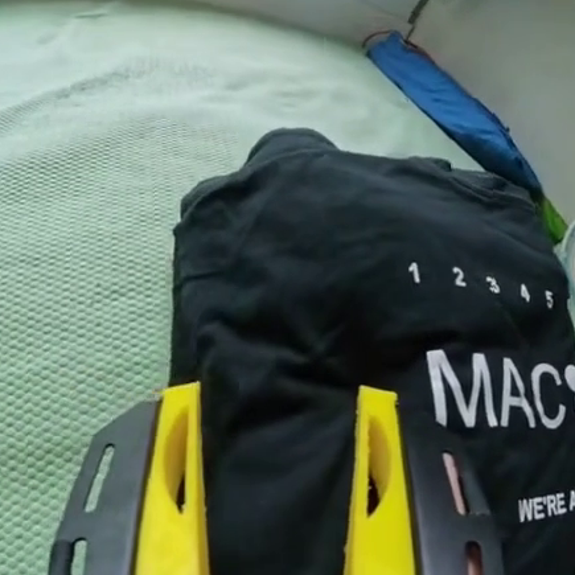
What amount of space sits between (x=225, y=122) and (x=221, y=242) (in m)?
0.356

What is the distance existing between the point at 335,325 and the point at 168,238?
197mm

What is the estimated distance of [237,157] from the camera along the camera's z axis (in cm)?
43.6

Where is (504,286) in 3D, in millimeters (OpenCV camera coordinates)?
(129, -8, 206)

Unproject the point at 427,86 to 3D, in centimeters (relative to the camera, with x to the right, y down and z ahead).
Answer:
(38.2, -59.3, 97.9)

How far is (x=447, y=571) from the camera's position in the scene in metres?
0.052

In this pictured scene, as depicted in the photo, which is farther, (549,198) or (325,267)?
(549,198)

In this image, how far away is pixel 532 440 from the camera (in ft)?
0.555

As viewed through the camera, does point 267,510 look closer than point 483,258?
Yes

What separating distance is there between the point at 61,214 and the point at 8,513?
0.810 feet

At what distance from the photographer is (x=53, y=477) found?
17.0 centimetres

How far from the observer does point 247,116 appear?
0.528 meters

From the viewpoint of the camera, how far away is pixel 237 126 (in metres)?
0.497

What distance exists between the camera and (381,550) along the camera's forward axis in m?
0.058

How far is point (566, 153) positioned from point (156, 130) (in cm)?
97.5

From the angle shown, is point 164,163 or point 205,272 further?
point 164,163

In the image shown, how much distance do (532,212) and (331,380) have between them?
22.9 cm

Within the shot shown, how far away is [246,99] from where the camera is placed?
0.576 meters

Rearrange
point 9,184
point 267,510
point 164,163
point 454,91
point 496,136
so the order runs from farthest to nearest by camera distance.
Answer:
point 454,91, point 496,136, point 164,163, point 9,184, point 267,510

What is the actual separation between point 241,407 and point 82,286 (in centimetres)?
18.5

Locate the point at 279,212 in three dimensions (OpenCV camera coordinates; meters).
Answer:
(-0.004, -0.041, 0.205)

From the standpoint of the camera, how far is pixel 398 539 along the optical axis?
6.0 cm

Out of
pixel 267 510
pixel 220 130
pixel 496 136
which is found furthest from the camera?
pixel 496 136
